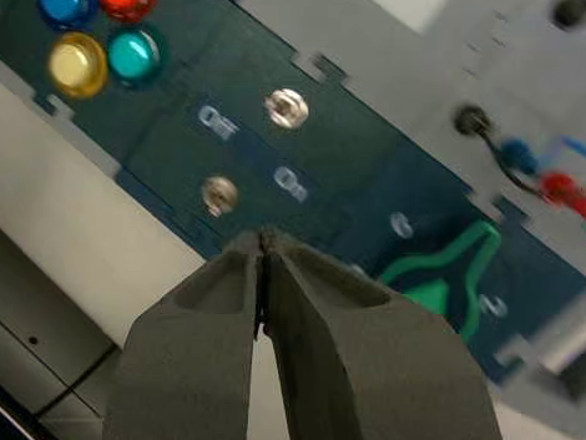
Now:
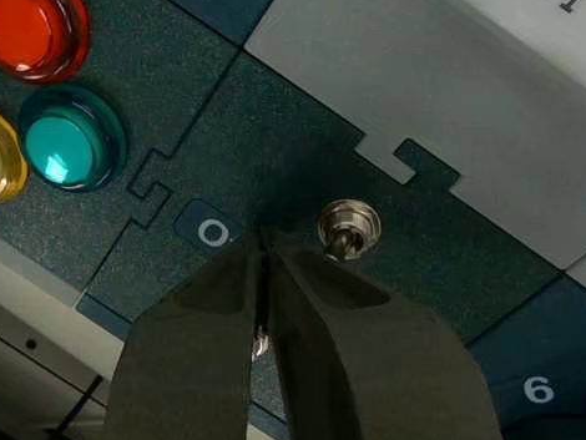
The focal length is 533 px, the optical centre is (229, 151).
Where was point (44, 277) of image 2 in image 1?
[98, 154]
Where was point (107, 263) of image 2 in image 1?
[142, 140]
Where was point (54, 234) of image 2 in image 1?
[111, 121]
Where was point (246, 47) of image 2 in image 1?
[238, 3]
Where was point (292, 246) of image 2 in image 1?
on the gripper
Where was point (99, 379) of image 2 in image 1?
[89, 369]
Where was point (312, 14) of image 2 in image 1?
out of view
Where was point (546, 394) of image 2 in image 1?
[405, 227]
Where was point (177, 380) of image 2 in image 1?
on the gripper
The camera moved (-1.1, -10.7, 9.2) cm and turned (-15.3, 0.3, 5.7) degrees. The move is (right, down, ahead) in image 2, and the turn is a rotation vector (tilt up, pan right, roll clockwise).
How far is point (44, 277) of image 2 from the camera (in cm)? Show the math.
Same point in image 1: (98, 154)
Lens distortion: small
Corrected for the turn = (98, 154) rotated by (15.3, -0.3, -5.7) degrees = (85, 22)
Shift in y = 22 − 277 = -255 px
Pixels from centre = 22 − 151 = -129 px
Depth = (focal length × move down − pixels from centre × move ahead) ÷ shift = (533 × (-10.7) − (-129) × 9.2) ÷ (-255) = (-5703.1 − (-1186.8)) ÷ (-255) = -4516.3 ÷ (-255) = 17.7 cm
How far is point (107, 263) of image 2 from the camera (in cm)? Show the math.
Same point in image 1: (142, 140)
Lens distortion: small
Corrected for the turn = (142, 140) rotated by (15.3, -0.3, -5.7) degrees = (128, 3)
Shift in y = 3 − 263 = -260 px
Pixels from centre = 3 − 151 = -148 px
Depth = (focal length × move down − pixels from centre × move ahead) ÷ shift = (533 × (-10.7) − (-148) × 9.2) ÷ (-260) = (-5703.1 − (-1361.6)) ÷ (-260) = -4341.5 ÷ (-260) = 16.7 cm
